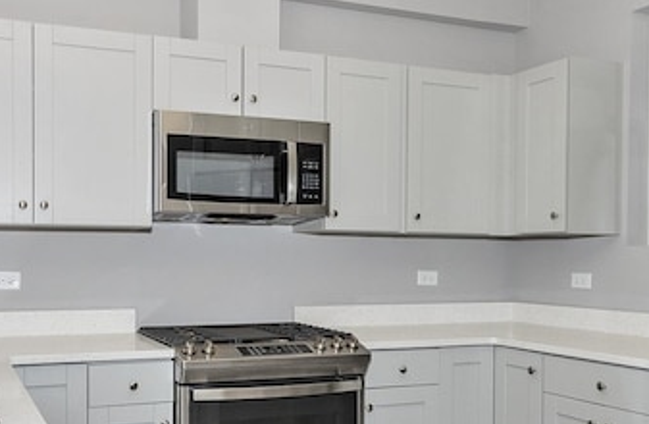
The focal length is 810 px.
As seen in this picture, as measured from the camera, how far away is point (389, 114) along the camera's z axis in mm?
3656

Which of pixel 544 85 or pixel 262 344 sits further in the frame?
pixel 544 85

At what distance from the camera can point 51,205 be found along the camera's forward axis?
302cm

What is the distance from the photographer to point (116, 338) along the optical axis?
10.6ft

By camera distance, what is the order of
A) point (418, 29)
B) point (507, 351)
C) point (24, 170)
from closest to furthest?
point (24, 170), point (507, 351), point (418, 29)

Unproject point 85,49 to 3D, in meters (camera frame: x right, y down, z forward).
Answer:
(-0.91, -0.62, 3.09)

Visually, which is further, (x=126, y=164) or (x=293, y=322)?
(x=293, y=322)

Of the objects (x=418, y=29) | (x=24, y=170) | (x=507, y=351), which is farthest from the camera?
(x=418, y=29)

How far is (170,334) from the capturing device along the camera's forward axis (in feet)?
10.7

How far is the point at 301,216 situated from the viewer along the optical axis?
3.43 m

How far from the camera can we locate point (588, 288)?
3823mm

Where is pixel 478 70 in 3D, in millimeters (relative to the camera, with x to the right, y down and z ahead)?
(808, -743, 4326)

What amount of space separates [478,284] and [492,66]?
1.15 m

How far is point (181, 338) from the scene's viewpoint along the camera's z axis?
3136 millimetres

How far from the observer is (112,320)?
3.42 metres

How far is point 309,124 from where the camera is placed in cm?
342

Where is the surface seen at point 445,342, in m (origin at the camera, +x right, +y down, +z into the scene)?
(0.51, 0.55, 3.47)

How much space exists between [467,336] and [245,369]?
1115 mm

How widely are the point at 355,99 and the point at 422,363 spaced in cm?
117

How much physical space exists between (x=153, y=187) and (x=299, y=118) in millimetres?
699

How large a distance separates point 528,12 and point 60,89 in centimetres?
247

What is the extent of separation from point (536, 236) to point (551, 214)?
8.2 inches
